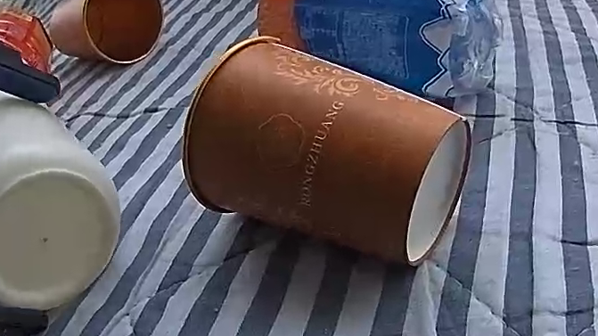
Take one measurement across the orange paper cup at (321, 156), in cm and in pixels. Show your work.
Actual size ≈ 5.7 cm
Edge pixels: (295, 230), (353, 72)
Apparent size = √((353 - 295)² + (230 - 72)²) = 168 px
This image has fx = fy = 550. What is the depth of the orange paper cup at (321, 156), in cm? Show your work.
Distance from the camera = focal length × actual size / apparent size = 550 × 5.7 / 168 = 18.7 cm
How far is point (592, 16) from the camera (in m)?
0.346
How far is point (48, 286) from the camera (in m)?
0.191
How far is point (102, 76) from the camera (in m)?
0.374
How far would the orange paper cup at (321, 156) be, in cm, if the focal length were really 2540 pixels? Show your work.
Distance from the camera = focal length × actual size / apparent size = 2540 × 5.7 / 168 = 86.2 cm
